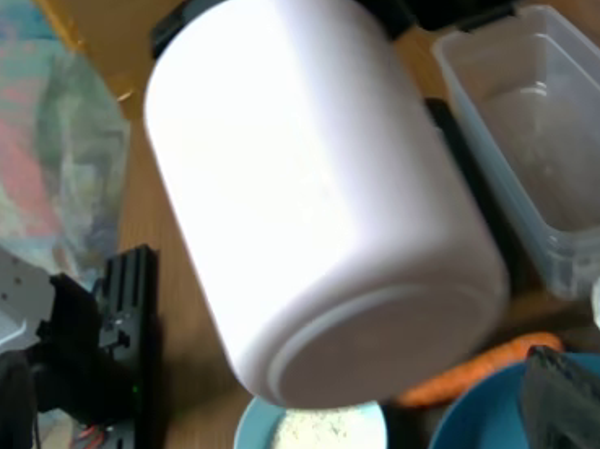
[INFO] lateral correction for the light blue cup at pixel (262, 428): Left.
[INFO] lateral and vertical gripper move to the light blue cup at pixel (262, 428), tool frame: 2 cm left, 28 cm down.
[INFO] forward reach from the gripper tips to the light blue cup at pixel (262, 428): 25 cm.
